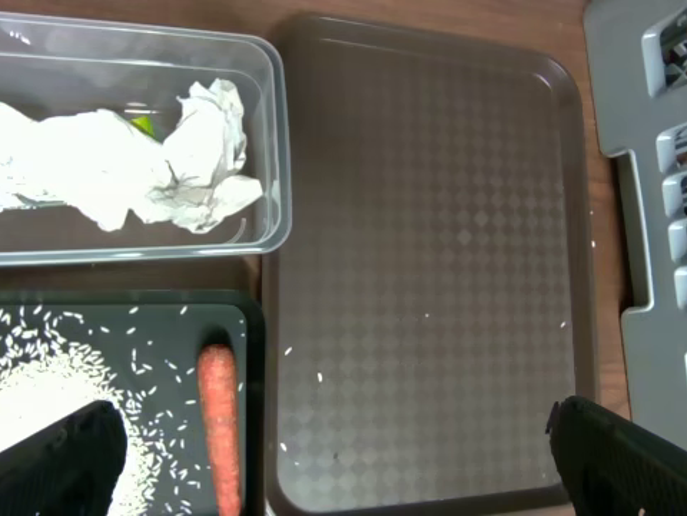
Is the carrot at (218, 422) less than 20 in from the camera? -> yep
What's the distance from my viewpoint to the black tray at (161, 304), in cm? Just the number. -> 33.6
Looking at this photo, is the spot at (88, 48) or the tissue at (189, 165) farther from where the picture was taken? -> tissue at (189, 165)
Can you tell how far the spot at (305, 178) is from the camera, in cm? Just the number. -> 38.0
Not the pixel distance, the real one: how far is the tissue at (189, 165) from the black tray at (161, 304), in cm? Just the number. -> 10.3
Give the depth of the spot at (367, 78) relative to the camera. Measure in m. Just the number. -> 0.407
